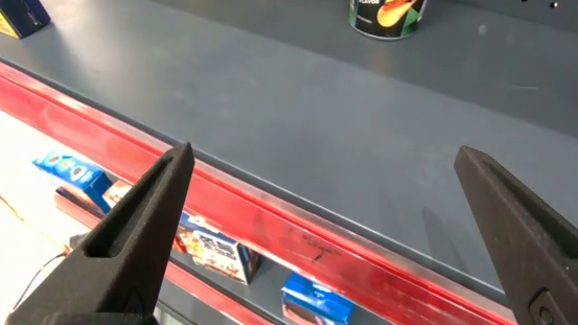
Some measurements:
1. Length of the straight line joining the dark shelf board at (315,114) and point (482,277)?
Going straight from the dark shelf board at (315,114) to point (482,277) covers 15.5 centimetres.
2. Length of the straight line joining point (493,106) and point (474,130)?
Going straight from point (493,106) to point (474,130) covers 3.5 centimetres.
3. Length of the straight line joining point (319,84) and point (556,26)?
Going straight from point (319,84) to point (556,26) covers 26.2 centimetres.
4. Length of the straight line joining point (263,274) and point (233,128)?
Going straight from point (263,274) to point (233,128) covers 37.1 centimetres.
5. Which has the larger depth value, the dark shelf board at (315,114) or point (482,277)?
Between the dark shelf board at (315,114) and point (482,277), the greater distance from the camera belongs to the dark shelf board at (315,114).
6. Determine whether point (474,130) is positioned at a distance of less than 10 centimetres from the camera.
no
